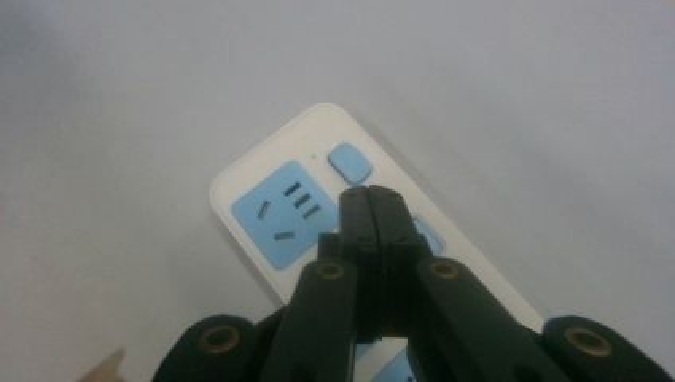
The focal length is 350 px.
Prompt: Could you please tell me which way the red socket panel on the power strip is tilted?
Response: The socket panel is blue, not red.

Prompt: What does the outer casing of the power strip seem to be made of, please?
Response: It seems to be made of smooth, hard plastic.

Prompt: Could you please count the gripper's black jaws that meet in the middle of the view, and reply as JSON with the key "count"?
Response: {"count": 2}

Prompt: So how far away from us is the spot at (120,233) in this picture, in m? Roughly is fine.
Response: Close to 0.16 m.

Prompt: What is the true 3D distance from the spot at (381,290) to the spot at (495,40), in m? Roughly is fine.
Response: I get 0.18 m.

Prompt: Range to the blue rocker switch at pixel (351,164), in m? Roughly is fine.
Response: Estimated at 0.14 m.

